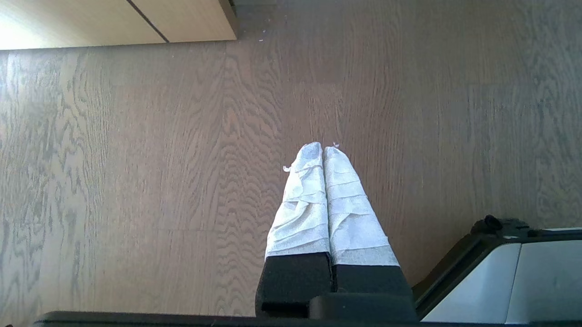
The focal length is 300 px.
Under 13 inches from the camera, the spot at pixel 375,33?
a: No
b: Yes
a
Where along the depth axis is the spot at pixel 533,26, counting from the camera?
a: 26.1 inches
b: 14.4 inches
a
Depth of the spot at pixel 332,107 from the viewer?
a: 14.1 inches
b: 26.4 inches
b
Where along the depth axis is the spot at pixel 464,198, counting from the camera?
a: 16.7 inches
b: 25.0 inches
b
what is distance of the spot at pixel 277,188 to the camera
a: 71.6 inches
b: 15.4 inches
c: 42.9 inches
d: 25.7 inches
d
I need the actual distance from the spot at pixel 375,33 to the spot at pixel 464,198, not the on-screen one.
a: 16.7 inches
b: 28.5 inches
a
